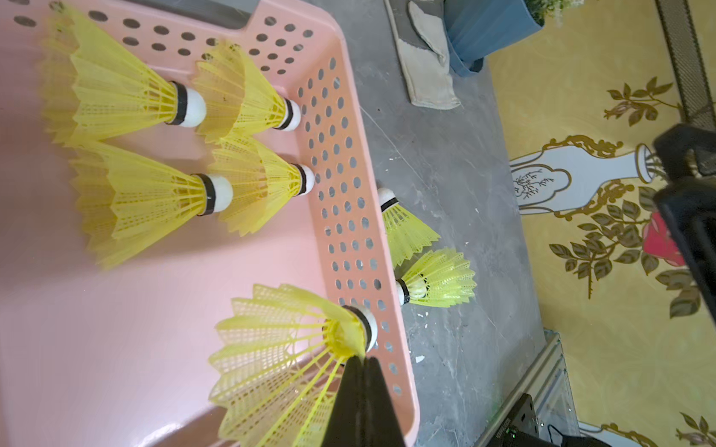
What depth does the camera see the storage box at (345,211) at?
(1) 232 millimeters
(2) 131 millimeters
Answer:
1
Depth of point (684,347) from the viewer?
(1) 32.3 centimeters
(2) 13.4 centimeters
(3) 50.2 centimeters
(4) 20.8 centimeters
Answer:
3
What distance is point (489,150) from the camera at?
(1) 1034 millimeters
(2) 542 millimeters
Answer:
2
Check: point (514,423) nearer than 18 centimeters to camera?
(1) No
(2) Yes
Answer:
1
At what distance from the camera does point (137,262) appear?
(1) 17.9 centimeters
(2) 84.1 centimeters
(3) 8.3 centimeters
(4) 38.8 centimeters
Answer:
1
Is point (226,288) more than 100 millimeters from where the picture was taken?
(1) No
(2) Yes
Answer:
2
